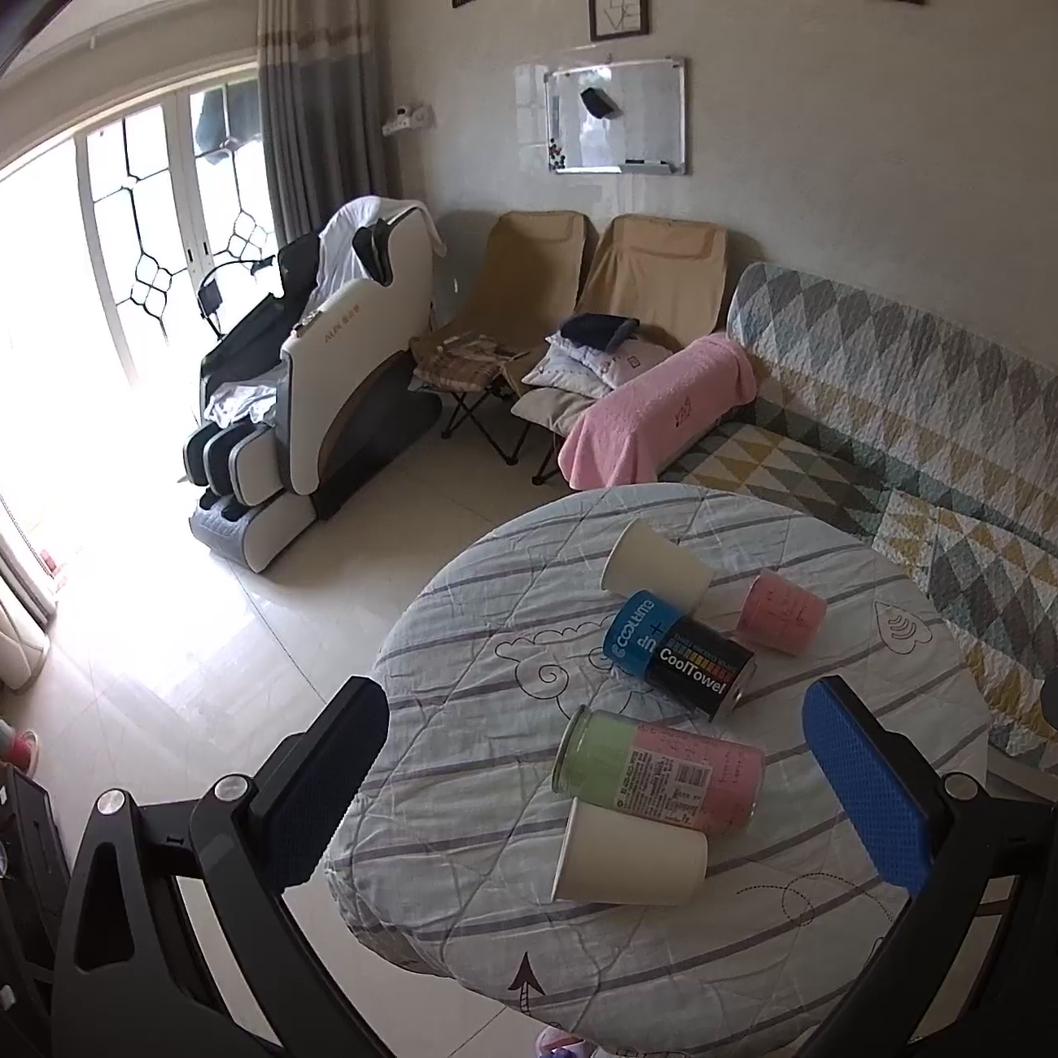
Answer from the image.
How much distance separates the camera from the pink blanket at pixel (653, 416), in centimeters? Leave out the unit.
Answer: 104.8
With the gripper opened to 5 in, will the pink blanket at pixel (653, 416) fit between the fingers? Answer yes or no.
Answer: No
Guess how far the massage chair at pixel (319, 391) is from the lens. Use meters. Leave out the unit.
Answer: 1.417
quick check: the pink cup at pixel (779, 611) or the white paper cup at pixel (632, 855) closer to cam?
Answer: white paper cup
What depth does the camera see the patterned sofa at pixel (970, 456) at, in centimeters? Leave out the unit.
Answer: 101.7
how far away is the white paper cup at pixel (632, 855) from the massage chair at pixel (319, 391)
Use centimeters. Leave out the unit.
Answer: 161.8
